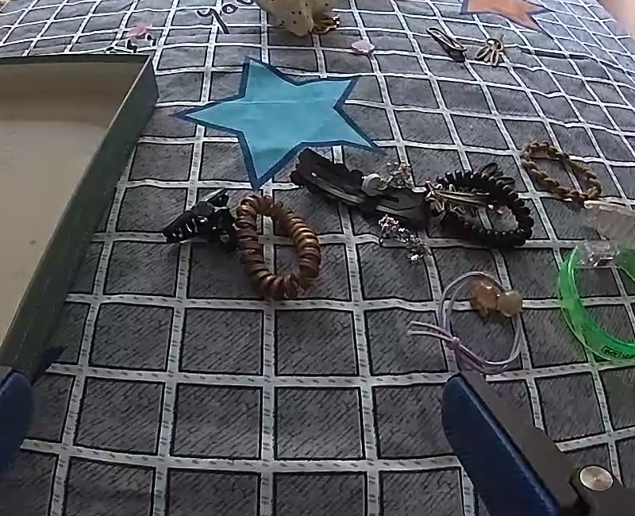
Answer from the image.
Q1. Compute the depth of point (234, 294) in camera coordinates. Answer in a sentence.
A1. I'd estimate 237mm.

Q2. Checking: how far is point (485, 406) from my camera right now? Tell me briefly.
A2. Roughly 98mm.

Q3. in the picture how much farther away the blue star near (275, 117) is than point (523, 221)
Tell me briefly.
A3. Around 52mm deeper.

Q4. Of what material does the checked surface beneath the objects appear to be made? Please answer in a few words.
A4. Woven or printed fabric.

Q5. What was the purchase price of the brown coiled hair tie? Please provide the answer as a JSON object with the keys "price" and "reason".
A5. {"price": null, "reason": "The price of the brown coiled hair tie cannot be determined from the photo."}

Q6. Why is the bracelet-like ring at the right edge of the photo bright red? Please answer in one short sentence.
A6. The ring at the right edge is bright green, not red.

